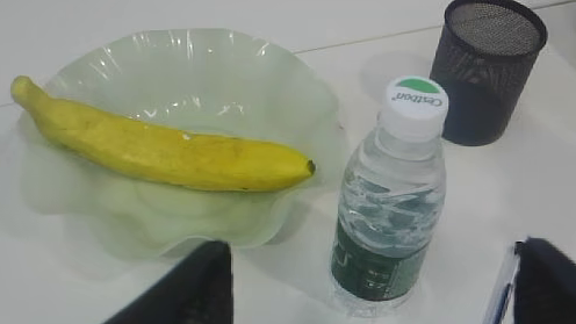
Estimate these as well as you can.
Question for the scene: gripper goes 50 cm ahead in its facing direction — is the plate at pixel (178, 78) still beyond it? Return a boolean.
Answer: false
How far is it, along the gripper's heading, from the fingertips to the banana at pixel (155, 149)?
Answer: approximately 27 cm
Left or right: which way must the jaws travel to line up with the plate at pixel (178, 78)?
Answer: left
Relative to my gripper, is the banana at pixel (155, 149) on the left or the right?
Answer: left
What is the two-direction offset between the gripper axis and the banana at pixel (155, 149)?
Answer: left 15 cm / down 9 cm
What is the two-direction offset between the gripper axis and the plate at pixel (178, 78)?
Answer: left 16 cm / down 6 cm
